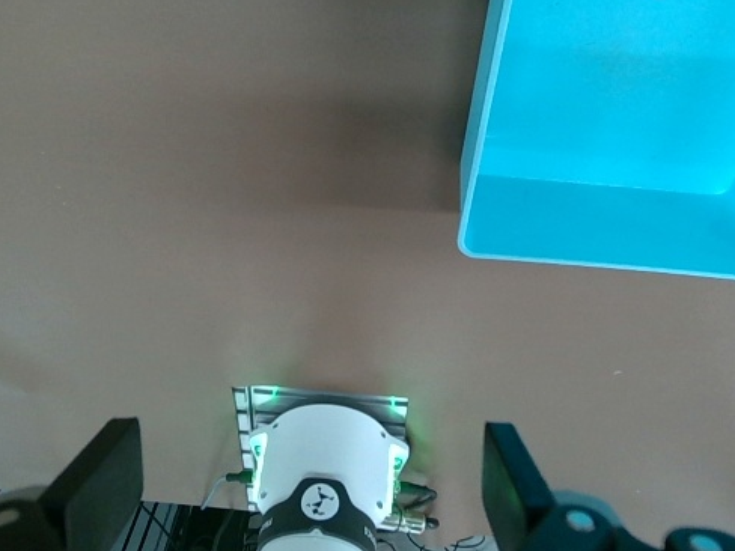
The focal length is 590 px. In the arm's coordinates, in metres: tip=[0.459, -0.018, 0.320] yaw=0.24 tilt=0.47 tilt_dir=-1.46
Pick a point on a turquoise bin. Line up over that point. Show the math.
Turquoise bin: at (651, 128)
Spot straight below the gripper: (364, 69)
Gap right in the image ≈ 0.219 m
Gap up in the image ≈ -0.042 m
Image right, in the arm's axes = (cos(yaw), sin(yaw)) = (cos(0.24), sin(0.24)) = (0.971, 0.238)
Image up, in the arm's axes = (-sin(yaw), cos(yaw)) = (-0.238, 0.971)
Move = gap right × image right + gap up × image up = 0.219 × (0.971, 0.238) + (-0.042) × (-0.238, 0.971) = (0.223, 0.011) m
New position = tip + move = (0.459, -0.018) + (0.223, 0.011) = (0.682, -0.007) m
Distance to move = √(0.223² + 0.011²) = 0.223 m
Lined up before moving (within 0.02 m)? 0.223 ≥ 0.02, so no
